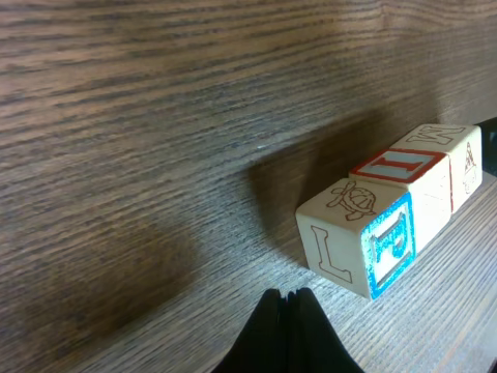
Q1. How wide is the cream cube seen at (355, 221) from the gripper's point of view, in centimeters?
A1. About 4.0 cm, judging by the image.

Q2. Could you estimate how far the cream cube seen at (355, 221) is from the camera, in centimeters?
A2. I'd estimate 10.6 cm.

